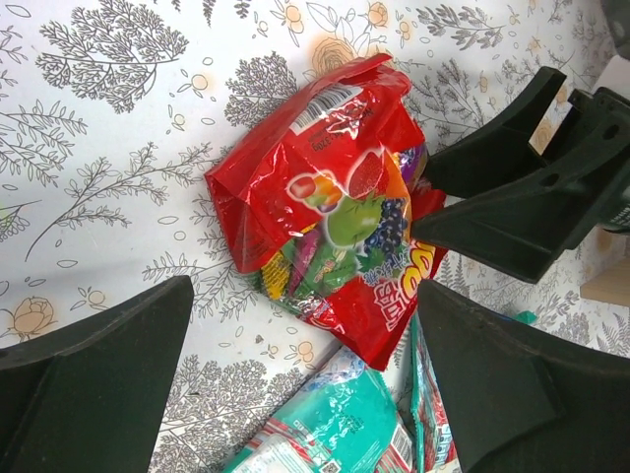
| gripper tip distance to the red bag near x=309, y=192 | 6.8 cm |
